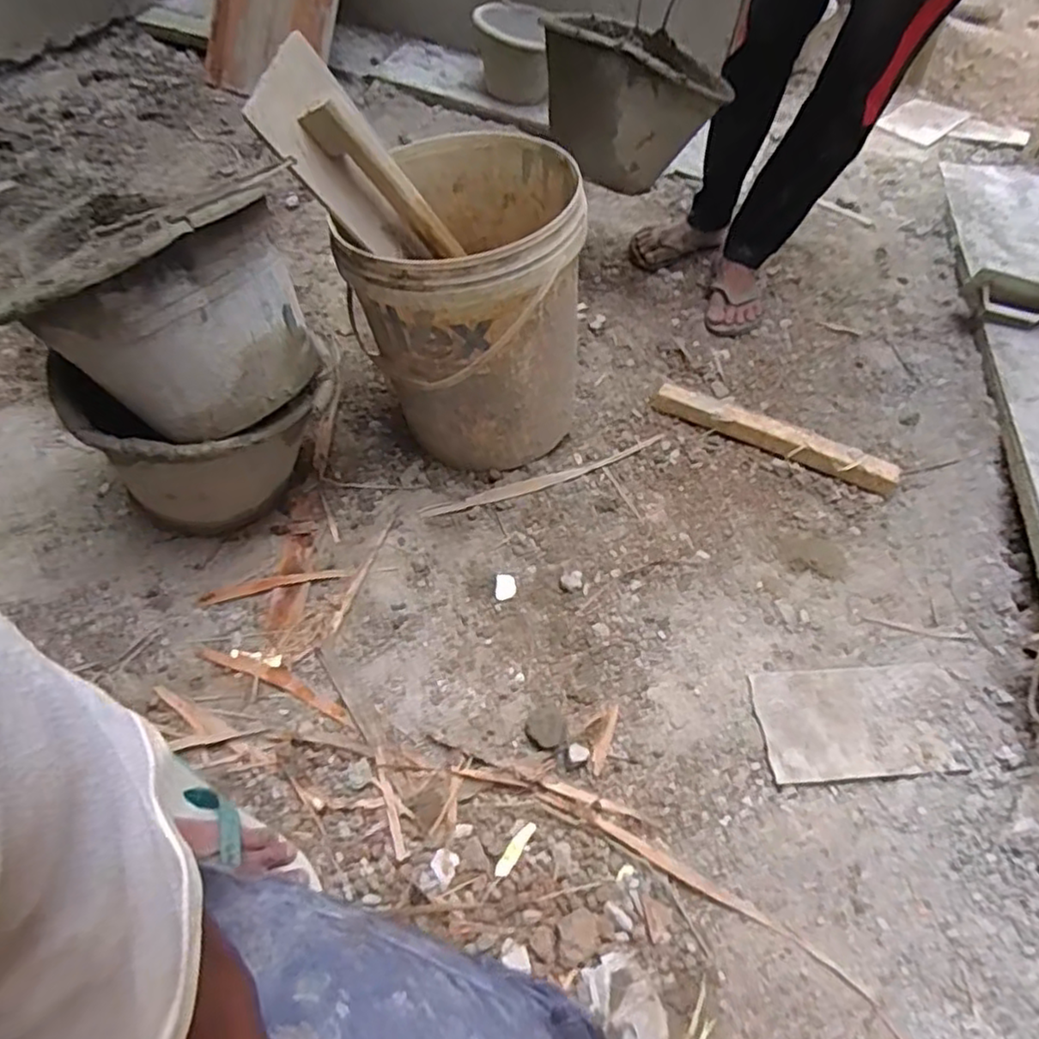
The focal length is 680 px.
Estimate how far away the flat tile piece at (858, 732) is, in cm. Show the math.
Edge pixels: (755, 718), (962, 700)
Physical span ≈ 25.7 cm
Span in pixels = √((962 − 755)² + (718 − 700)²) = 208 px
Distance from the camera = focal length × physical span / span in pixels = 680 × 25.7 / 208 = 84.0 cm
